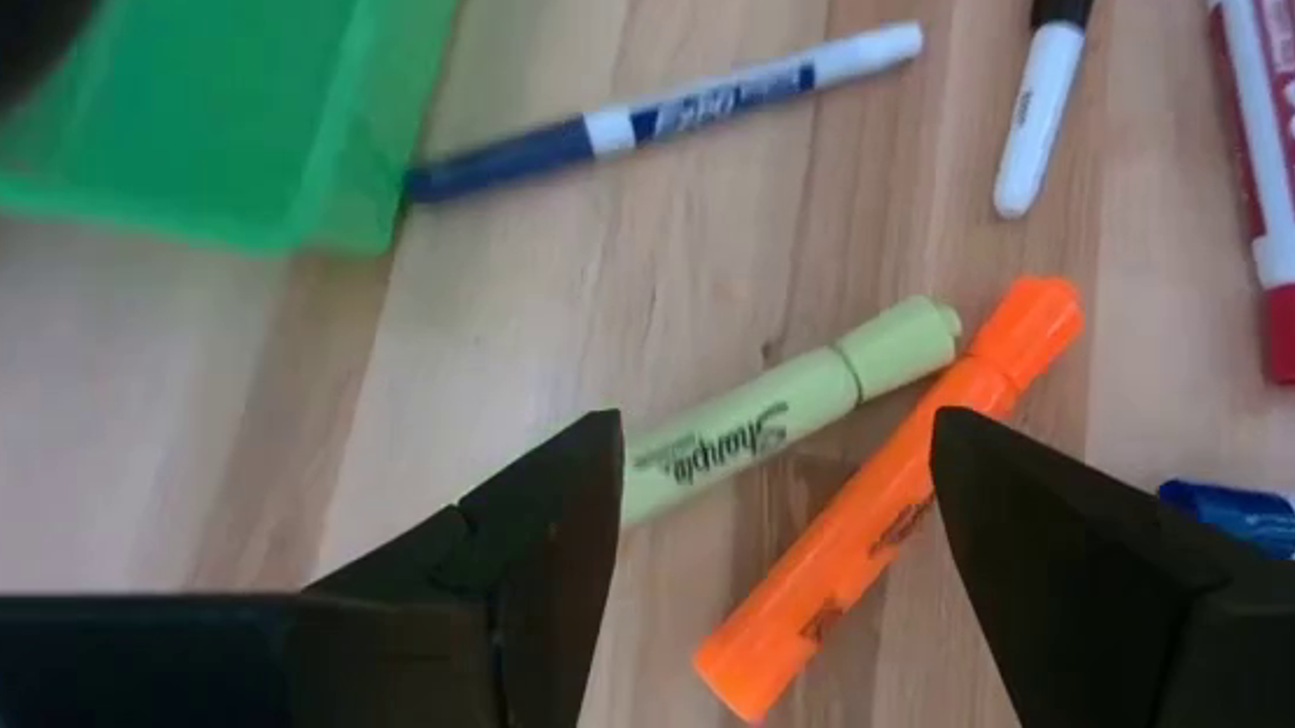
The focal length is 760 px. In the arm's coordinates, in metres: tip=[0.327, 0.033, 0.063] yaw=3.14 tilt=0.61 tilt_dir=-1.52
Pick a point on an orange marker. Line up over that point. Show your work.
Orange marker: pixel (885, 500)
Spot straight below the gripper: (773, 474)
Error right in the image ~ 0.023 m
Error up in the image ~ -0.007 m
Image right, in the arm's axes = (cos(yaw), sin(yaw)) = (cos(3.14), sin(3.14)) = (-1.000, 0.002)
Image up, in the arm's axes = (-sin(yaw), cos(yaw)) = (-0.002, -1.000)
Move = error right * image right + error up * image up = 0.023 * (-1.000, 0.002) + (-0.007) * (-0.002, -1.000) = (-0.023, 0.007) m
Goal = tip + move = (0.327, 0.033) + (-0.023, 0.007) = (0.304, 0.040) m
Distance to move = sqrt((-0.023)**2 + 0.007**2) = 0.024 m
Lined up to begin with (within 0.02 m)? 0.024 >= 0.02, so no
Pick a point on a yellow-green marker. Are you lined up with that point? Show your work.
Yellow-green marker: pixel (768, 414)
Spot straight below the gripper: (773, 474)
Error right in the image ~ -0.001 m
Error up in the image ~ 0.012 m
Image right, in the arm's axes = (cos(yaw), sin(yaw)) = (cos(3.14), sin(3.14)) = (-1.000, 0.002)
Image up, in the arm's axes = (-sin(yaw), cos(yaw)) = (-0.002, -1.000)
Move = error right * image right + error up * image up = -0.001 * (-1.000, 0.002) + 0.012 * (-0.002, -1.000) = (0.001, -0.012) m
Goal = tip + move = (0.327, 0.033) + (0.001, -0.012) = (0.328, 0.021) m
Distance to move = sqrt(0.001**2 + (-0.012)**2) = 0.012 m
Lined up (within 0.02 m)? 0.012 < 0.02, so yes
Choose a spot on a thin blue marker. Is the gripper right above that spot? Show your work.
Thin blue marker: pixel (663, 110)
Spot straight below the gripper: (773, 474)
Error right in the image ~ -0.026 m
Error up in the image ~ 0.088 m
Image right, in the arm's axes = (cos(yaw), sin(yaw)) = (cos(3.14), sin(3.14)) = (-1.000, 0.002)
Image up, in the arm's axes = (-sin(yaw), cos(yaw)) = (-0.002, -1.000)
Move = error right * image right + error up * image up = -0.026 * (-1.000, 0.002) + 0.088 * (-0.002, -1.000) = (0.026, -0.088) m
Goal = tip + move = (0.327, 0.033) + (0.026, -0.088) = (0.353, -0.055) m
Distance to move = sqrt(0.026**2 + (-0.088)**2) = 0.092 m
Lined up (within 0.02 m)? 0.092 >= 0.02, so no
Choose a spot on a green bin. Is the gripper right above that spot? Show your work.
Green bin: pixel (222, 61)
Spot straight below the gripper: (773, 474)
Error right in the image ~ -0.143 m
Error up in the image ~ 0.106 m
Image right, in the arm's axes = (cos(yaw), sin(yaw)) = (cos(3.14), sin(3.14)) = (-1.000, 0.002)
Image up, in the arm's axes = (-sin(yaw), cos(yaw)) = (-0.002, -1.000)
Move = error right * image right + error up * image up = -0.143 * (-1.000, 0.002) + 0.106 * (-0.002, -1.000) = (0.143, -0.106) m
Goal = tip + move = (0.327, 0.033) + (0.143, -0.106) = (0.470, -0.073) m
Distance to move = sqrt(0.143**2 + (-0.106)**2) = 0.178 m
Lined up (within 0.02 m)? 0.178 >= 0.02, so no
